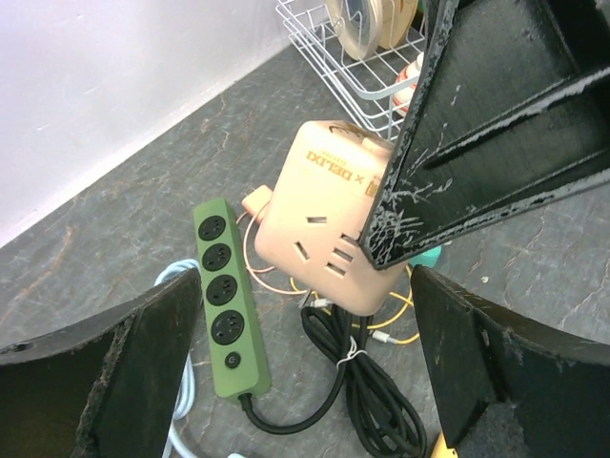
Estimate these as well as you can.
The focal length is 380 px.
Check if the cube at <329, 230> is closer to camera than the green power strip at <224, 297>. Yes
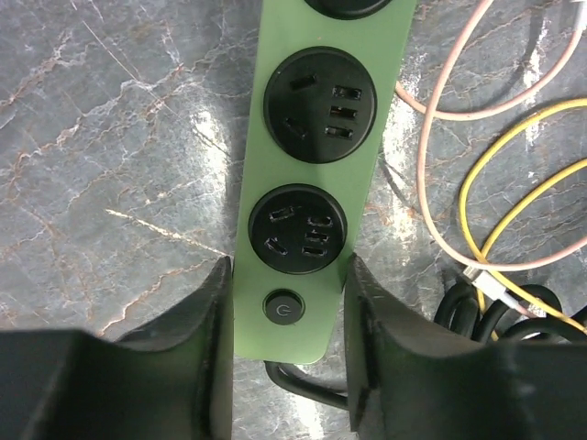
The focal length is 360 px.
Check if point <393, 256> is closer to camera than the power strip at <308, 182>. No
